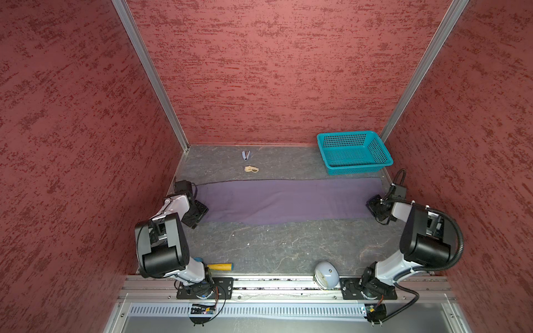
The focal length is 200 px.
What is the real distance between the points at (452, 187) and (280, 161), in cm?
75.8
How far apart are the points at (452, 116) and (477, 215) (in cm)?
36.5
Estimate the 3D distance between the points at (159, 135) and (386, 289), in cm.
113.3
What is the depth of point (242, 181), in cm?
107.4
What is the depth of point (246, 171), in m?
1.108
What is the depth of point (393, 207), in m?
0.691
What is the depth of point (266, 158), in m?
1.180
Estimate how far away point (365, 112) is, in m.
1.081
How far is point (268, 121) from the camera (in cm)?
112.6
